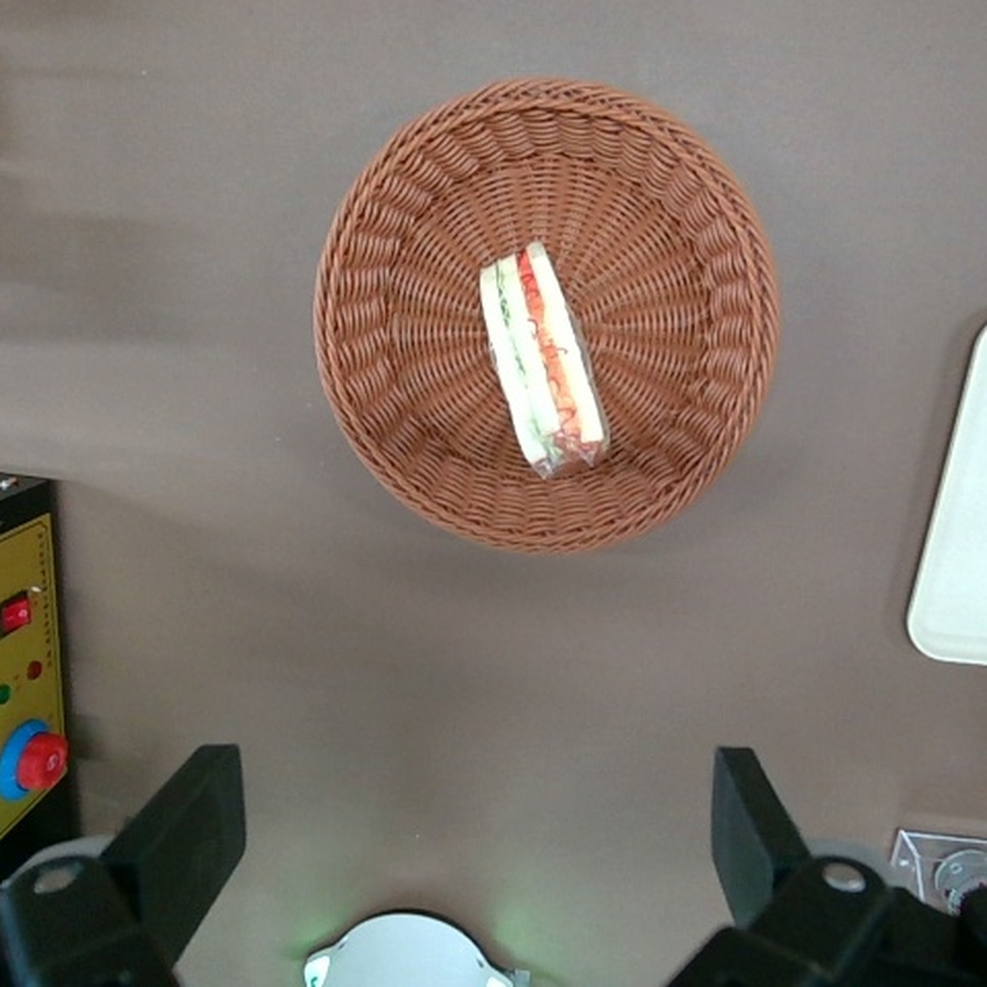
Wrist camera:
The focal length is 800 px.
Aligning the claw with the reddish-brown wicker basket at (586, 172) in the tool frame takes 4 centimetres to the right and 21 centimetres up.
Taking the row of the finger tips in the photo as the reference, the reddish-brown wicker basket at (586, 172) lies above it.
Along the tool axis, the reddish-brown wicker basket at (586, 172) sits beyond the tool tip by 39 centimetres.
